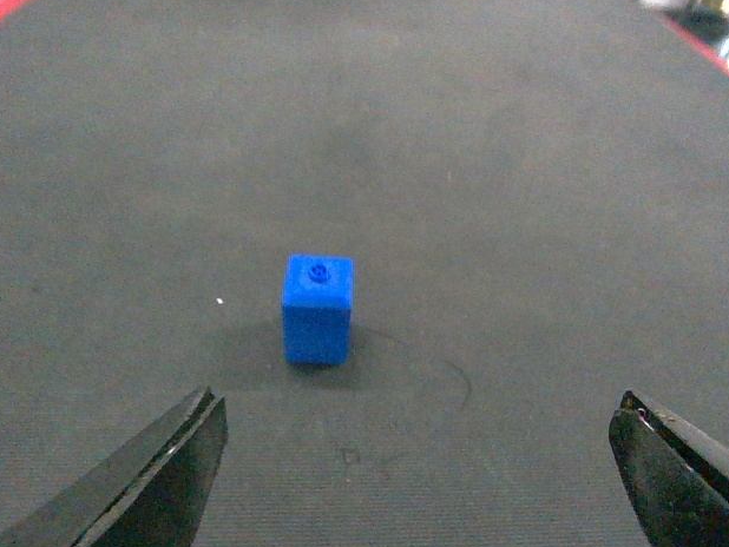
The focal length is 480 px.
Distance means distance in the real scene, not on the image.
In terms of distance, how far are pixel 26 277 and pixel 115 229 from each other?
3.21 inches

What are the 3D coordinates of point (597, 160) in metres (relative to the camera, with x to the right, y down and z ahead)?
(0.314, -0.152, 0.633)

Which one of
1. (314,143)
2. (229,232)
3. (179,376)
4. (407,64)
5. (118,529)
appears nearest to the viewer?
(118,529)

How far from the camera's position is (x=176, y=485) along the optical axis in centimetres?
8.2

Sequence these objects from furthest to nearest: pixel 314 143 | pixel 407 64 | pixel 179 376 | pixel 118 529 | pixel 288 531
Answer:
pixel 407 64, pixel 314 143, pixel 179 376, pixel 288 531, pixel 118 529

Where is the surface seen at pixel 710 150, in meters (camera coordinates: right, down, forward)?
(0.514, -0.184, 0.690)

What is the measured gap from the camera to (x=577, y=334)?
1.335 feet

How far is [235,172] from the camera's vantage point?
532 mm

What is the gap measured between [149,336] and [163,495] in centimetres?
31.9

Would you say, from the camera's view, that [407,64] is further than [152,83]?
Yes

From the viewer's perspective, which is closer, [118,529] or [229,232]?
[118,529]

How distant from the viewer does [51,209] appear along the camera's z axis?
0.465 metres

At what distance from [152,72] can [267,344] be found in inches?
20.46

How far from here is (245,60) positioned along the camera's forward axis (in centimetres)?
74.9

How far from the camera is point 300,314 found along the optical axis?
0.317 metres

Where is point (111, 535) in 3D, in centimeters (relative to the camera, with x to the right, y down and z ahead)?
(-3.5, 3.7, 6.6)

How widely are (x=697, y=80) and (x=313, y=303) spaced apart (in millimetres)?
949

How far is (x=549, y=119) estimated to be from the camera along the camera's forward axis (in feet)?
2.318

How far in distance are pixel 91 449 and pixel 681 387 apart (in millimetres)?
436

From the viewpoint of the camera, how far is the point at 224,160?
54.8 centimetres

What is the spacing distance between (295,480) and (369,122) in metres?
0.484

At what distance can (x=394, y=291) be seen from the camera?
1.385 ft

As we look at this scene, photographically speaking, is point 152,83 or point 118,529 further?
point 152,83
